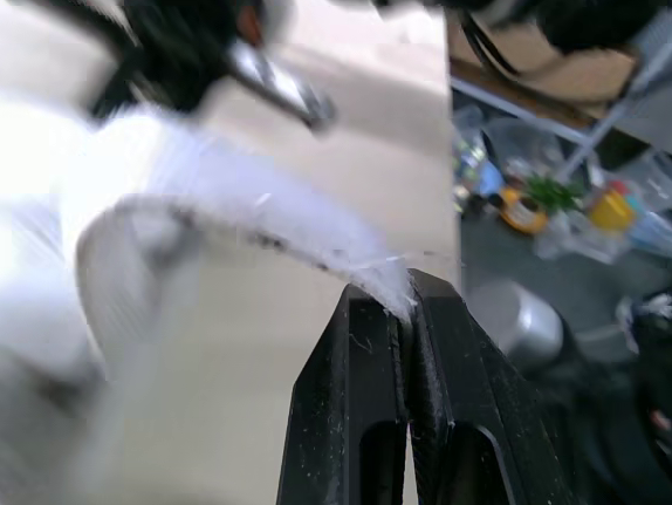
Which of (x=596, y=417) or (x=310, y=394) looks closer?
(x=310, y=394)

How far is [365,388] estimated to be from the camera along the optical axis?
0.06m

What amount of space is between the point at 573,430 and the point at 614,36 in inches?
9.53

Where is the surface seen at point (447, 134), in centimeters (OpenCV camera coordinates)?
(8.0, -8.4, 32.7)

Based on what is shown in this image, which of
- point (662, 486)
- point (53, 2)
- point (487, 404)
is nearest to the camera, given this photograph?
point (487, 404)

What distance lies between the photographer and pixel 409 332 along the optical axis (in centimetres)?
7.4

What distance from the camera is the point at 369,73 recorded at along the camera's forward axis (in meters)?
0.35

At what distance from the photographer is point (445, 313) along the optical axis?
0.07 m

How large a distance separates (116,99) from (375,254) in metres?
0.14

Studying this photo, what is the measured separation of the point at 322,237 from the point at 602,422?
29.1cm

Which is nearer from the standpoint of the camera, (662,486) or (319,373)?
(319,373)

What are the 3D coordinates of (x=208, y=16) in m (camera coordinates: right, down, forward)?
(-0.043, -0.080, 0.157)

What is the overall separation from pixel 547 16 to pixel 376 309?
25.6 cm

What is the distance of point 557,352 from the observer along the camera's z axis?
386 mm

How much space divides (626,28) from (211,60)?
231 mm

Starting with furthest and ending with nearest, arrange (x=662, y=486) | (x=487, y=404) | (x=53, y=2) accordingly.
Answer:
1. (x=662, y=486)
2. (x=53, y=2)
3. (x=487, y=404)

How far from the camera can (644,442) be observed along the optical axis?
254mm

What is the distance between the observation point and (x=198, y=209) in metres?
0.07

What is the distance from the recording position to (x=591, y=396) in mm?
304

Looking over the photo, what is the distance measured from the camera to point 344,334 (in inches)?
2.72

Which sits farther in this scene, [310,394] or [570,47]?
[570,47]

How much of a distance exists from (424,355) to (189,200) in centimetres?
4.1

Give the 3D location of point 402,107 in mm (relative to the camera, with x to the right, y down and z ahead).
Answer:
(47, -104, 330)
